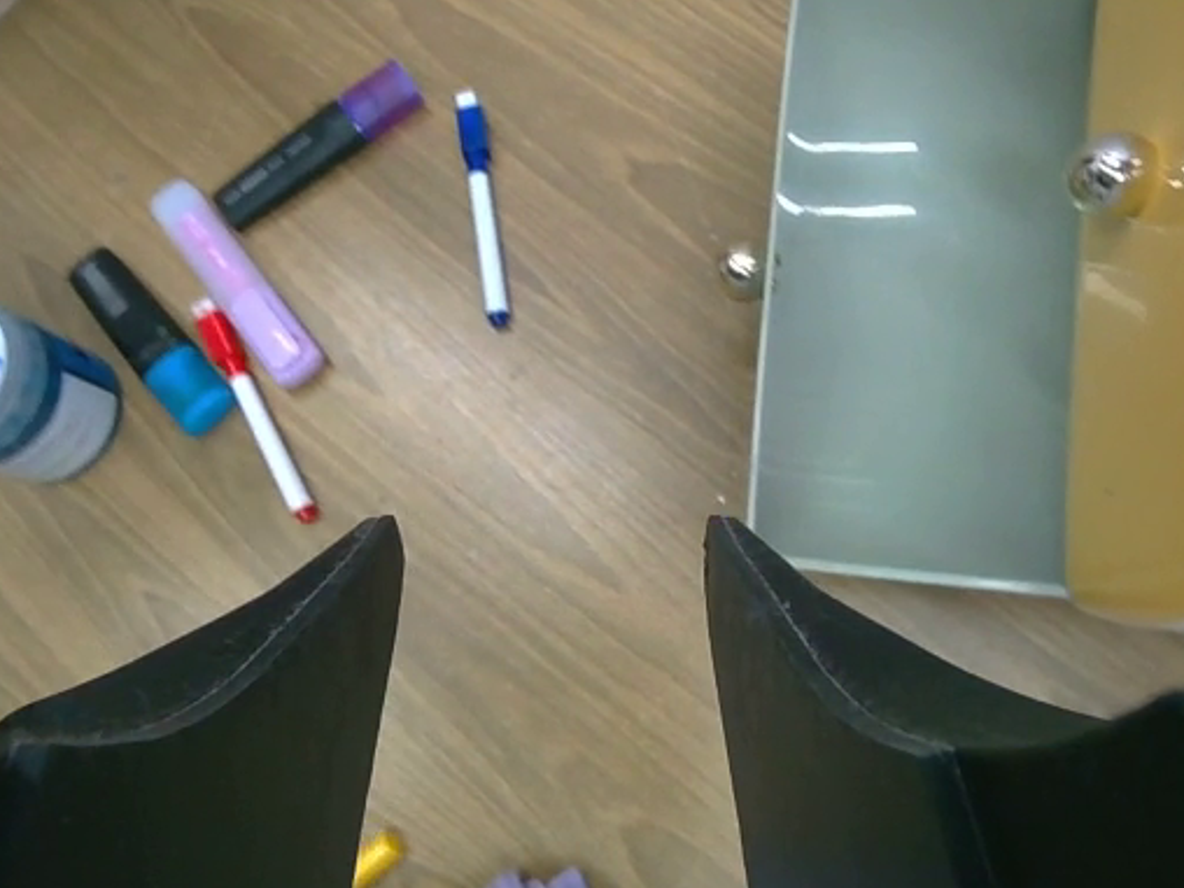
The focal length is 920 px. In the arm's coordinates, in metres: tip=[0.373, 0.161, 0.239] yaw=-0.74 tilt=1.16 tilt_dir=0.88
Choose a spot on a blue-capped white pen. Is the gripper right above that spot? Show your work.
Blue-capped white pen: pixel (469, 110)
Spot straight below the gripper: (634, 623)
Error right in the image ~ -0.068 m
Error up in the image ~ 0.225 m
Image right, in the arm's axes = (cos(yaw), sin(yaw)) = (cos(-0.74), sin(-0.74)) = (0.738, -0.674)
Image up, in the arm's axes = (-sin(yaw), cos(yaw)) = (0.674, 0.738)
Move = error right * image right + error up * image up = -0.068 * (0.738, -0.674) + 0.225 * (0.674, 0.738) = (0.101, 0.212) m
Target = tip + move = (0.373, 0.161) + (0.101, 0.212) = (0.474, 0.373) m
Distance to move = sqrt(0.101**2 + 0.212**2) = 0.235 m
Lined up (within 0.02 m)? 0.235 >= 0.02, so no
